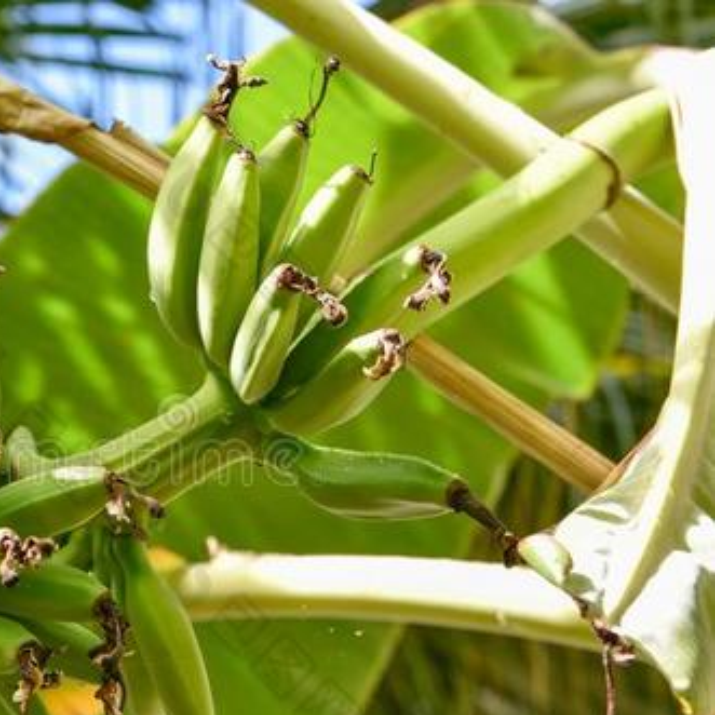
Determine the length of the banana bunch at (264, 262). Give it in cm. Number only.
17
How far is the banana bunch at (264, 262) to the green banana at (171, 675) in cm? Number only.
21
